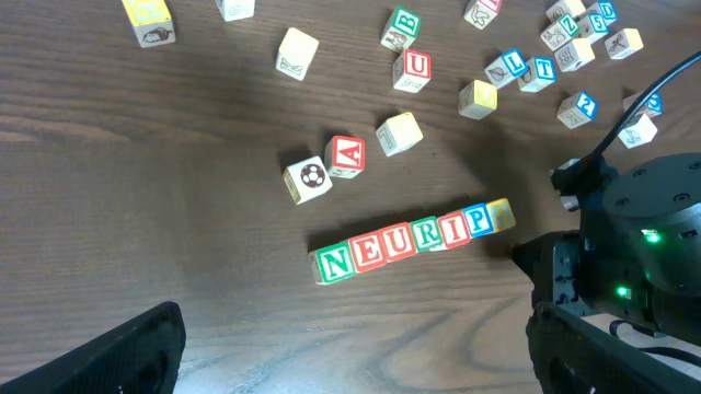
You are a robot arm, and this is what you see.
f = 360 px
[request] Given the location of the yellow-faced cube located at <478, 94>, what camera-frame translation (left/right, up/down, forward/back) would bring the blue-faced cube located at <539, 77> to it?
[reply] 8.8 centimetres left, 3.3 centimetres down and 3.9 centimetres back
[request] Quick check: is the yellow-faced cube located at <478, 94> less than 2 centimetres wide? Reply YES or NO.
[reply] NO
